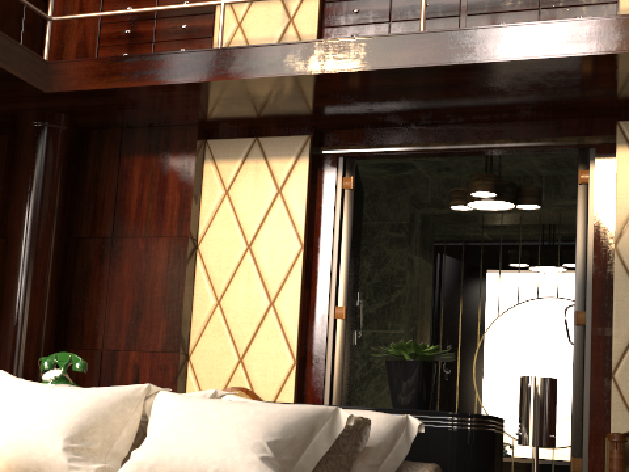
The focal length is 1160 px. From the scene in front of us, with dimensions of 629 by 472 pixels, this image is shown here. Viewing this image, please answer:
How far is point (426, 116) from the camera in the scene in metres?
5.81

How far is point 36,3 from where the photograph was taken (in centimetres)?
675

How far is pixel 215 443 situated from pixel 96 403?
40 centimetres

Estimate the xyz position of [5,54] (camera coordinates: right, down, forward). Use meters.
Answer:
(-1.46, -0.86, 5.42)

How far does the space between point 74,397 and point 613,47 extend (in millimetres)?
2900

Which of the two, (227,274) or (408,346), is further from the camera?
(227,274)

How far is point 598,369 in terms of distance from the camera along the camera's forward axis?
5.46 meters

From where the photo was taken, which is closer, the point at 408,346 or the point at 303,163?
the point at 408,346

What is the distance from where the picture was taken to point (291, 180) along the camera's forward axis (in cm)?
602

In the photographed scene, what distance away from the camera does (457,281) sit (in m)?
7.60

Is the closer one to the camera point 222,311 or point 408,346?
point 408,346

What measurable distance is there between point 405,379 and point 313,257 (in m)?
2.67

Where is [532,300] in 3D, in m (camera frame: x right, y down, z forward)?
(1.36, 0.41, 7.42)

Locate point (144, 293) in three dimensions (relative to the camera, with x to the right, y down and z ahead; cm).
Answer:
(-89, 30, 606)

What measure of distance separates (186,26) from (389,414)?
12.7 ft

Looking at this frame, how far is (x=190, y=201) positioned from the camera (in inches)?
240

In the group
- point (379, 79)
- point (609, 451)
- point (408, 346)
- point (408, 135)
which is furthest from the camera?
point (408, 135)

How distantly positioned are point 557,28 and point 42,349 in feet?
9.70

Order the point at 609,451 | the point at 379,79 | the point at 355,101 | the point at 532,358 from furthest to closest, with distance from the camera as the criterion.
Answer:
the point at 532,358
the point at 355,101
the point at 379,79
the point at 609,451

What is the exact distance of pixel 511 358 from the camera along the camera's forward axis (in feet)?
24.2

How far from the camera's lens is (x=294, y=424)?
273 cm

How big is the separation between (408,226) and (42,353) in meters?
2.61

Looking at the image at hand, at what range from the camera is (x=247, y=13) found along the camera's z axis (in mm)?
6298
